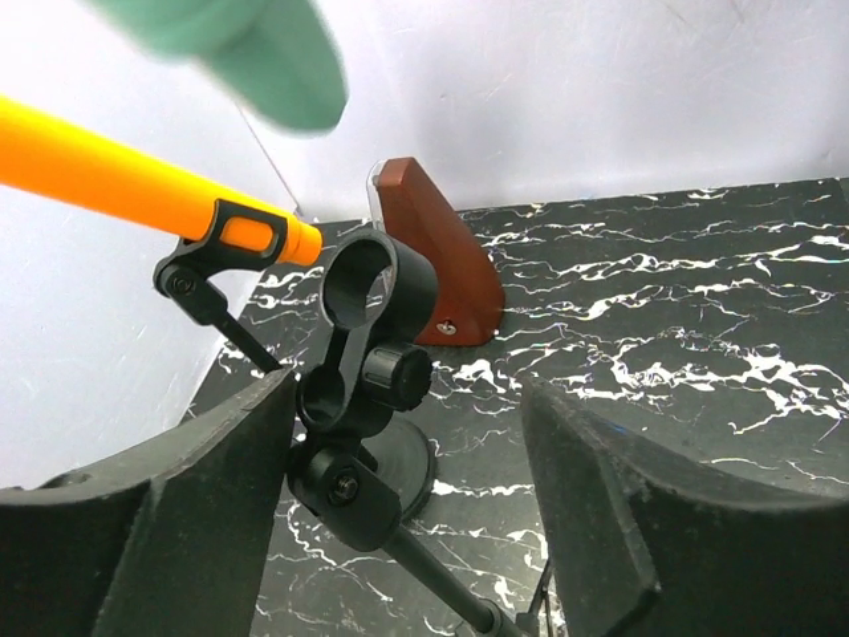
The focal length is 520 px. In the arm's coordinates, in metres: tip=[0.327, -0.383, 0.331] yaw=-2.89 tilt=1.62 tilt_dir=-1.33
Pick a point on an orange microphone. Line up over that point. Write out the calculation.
Orange microphone: pixel (51, 158)
Spot straight below the gripper: (408, 386)
Gap right in the image ~ -0.135 m
Gap up in the image ~ 0.103 m
Image right, in the arm's axes = (cos(yaw), sin(yaw)) = (cos(-2.89), sin(-2.89)) = (-0.969, -0.249)
Image up, in the arm's axes = (-sin(yaw), cos(yaw)) = (0.249, -0.969)
Move = gap right * image right + gap up * image up = -0.135 * (-0.969, -0.249) + 0.103 * (0.249, -0.969) = (0.156, -0.066) m
Target = tip + move = (0.327, -0.383) + (0.156, -0.066) = (0.483, -0.449) m
Distance to move = sqrt(0.156**2 + (-0.066)**2) = 0.169 m
Already lined up (within 0.02 m)? 0.169 >= 0.02, so no
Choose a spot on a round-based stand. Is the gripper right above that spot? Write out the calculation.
Round-based stand: pixel (402, 451)
Spot straight below the gripper: (408, 386)
Gap right in the image ~ -0.107 m
Gap up in the image ~ 0.151 m (measured in the arm's xy plane; from this camera angle, the point appears below the landing spot)
Image right, in the arm's axes = (cos(yaw), sin(yaw)) = (cos(-2.89), sin(-2.89)) = (-0.969, -0.249)
Image up, in the arm's axes = (-sin(yaw), cos(yaw)) = (0.249, -0.969)
Move = gap right * image right + gap up * image up = -0.107 * (-0.969, -0.249) + 0.151 * (0.249, -0.969) = (0.141, -0.120) m
Target = tip + move = (0.327, -0.383) + (0.141, -0.120) = (0.468, -0.503) m
Distance to move = sqrt(0.141**2 + (-0.120)**2) = 0.185 m
Lined up (within 0.02 m)? 0.185 >= 0.02, so no
